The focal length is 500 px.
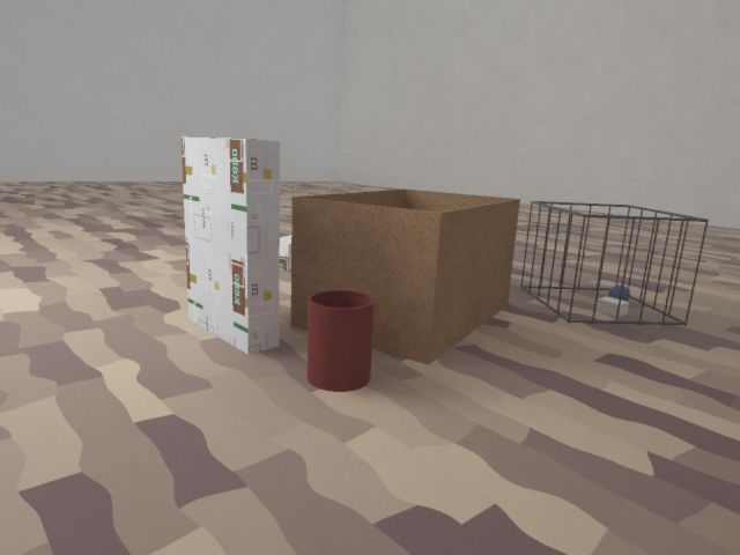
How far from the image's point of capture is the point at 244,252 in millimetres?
701

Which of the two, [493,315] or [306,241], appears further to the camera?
[493,315]

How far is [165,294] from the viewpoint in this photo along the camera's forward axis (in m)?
1.008

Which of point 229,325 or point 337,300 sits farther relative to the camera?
point 229,325

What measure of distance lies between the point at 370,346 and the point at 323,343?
6.5cm

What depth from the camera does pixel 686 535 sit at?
1.358 feet

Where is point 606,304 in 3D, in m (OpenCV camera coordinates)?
(0.480, 0.055, 1.020)

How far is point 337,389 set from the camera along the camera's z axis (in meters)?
0.632

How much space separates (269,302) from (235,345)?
0.087m

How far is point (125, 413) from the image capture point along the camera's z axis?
55.9cm

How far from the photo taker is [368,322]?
0.631 m

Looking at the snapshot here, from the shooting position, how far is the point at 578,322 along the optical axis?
3.113 ft

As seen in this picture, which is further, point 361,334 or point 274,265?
point 274,265

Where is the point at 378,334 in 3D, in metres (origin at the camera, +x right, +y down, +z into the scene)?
(0.013, 0.087, 0.765)

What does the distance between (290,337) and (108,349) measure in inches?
10.43

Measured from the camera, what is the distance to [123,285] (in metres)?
1.058

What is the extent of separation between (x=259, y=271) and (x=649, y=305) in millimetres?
840
